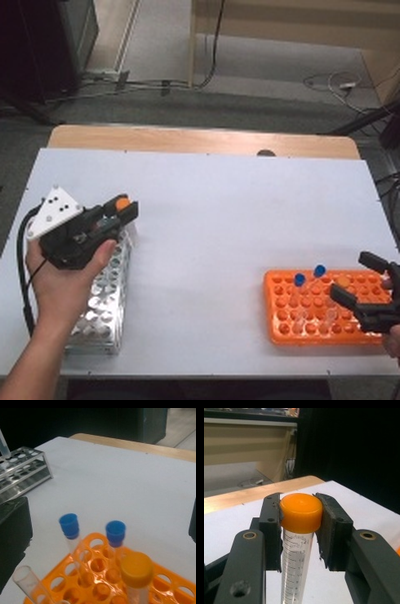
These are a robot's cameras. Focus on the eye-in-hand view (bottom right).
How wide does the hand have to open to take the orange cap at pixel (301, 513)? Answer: Somewhere near 0.018 metres.
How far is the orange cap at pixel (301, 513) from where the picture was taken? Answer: Approximately 0.078 metres.
